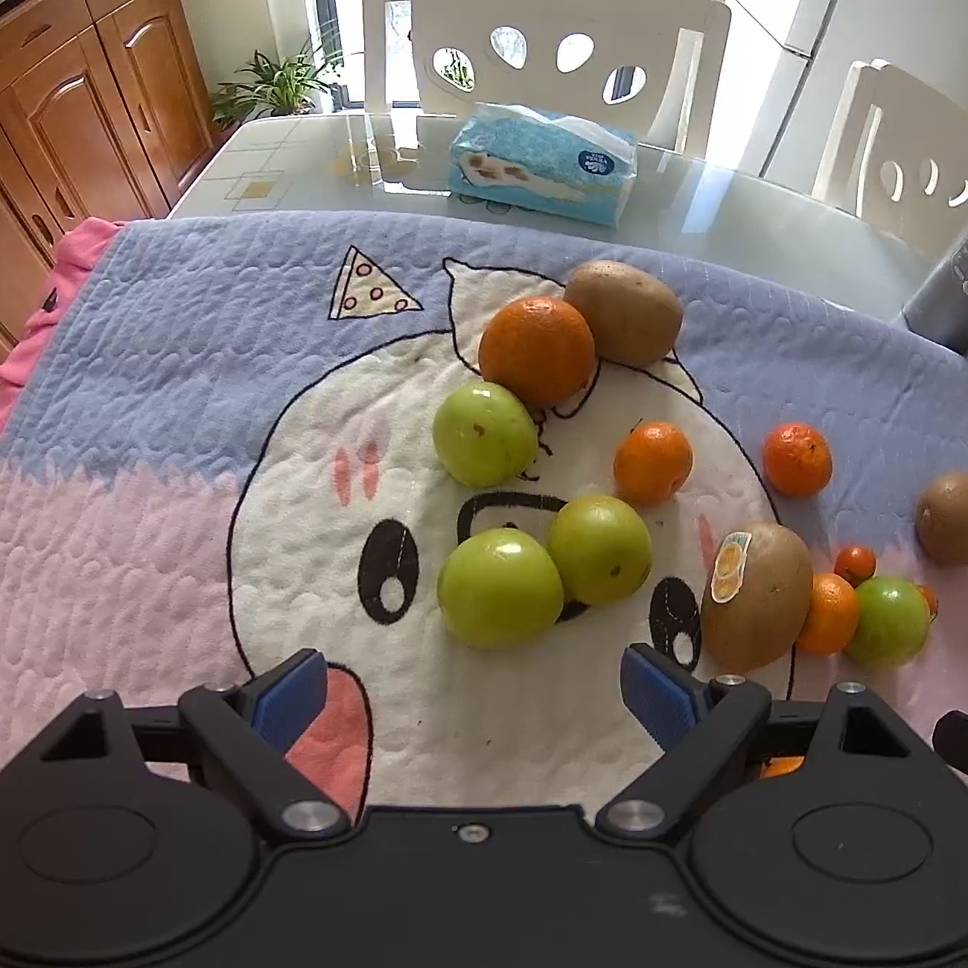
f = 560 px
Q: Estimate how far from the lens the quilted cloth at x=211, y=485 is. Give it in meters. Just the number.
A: 0.26
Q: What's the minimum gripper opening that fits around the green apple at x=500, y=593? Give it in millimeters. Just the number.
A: 48
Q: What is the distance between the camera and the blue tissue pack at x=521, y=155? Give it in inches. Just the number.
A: 13
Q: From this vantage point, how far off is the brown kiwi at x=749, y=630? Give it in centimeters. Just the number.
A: 21
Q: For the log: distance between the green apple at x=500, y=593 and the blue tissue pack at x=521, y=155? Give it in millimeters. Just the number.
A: 316
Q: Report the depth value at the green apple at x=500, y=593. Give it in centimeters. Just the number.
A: 21
